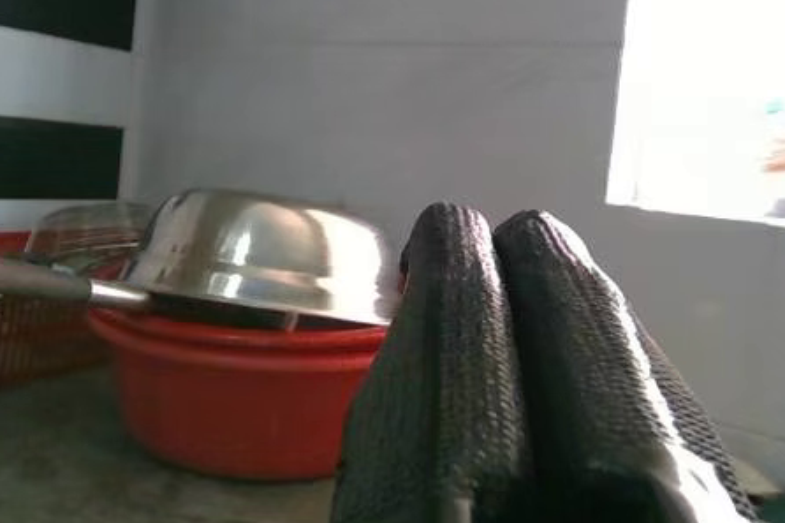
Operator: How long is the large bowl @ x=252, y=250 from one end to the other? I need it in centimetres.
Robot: It's about 17.1 centimetres long.
